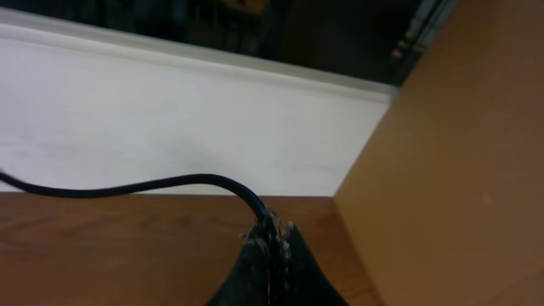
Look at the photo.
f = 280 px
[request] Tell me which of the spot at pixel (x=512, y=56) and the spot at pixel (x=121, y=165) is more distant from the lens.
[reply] spot at pixel (x=121, y=165)
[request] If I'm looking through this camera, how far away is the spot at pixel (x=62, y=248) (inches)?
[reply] 21.4
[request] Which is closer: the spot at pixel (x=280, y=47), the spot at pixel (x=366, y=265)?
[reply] spot at pixel (x=280, y=47)
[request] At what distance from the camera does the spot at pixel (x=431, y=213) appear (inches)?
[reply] 22.0
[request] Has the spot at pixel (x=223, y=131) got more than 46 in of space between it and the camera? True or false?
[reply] false
